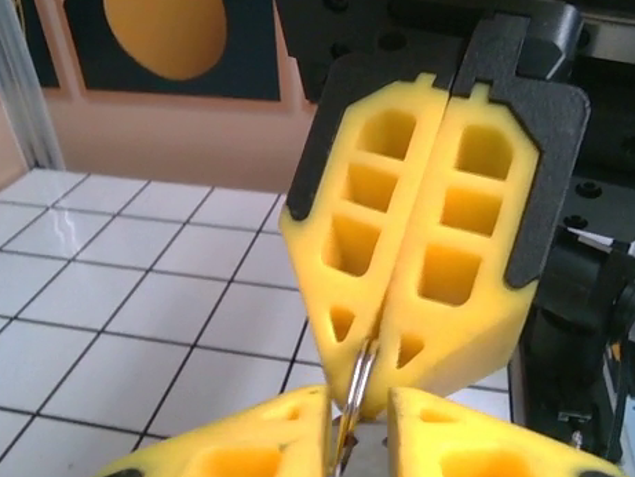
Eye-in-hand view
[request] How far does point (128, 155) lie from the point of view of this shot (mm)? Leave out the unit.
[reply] 880
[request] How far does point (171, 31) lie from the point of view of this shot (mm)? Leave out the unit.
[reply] 752
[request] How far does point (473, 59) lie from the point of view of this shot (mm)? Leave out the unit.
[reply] 106
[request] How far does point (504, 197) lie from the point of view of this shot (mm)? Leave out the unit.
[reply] 99
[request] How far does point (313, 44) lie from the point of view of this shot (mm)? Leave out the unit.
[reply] 139
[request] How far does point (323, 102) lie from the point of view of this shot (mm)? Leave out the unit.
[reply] 114
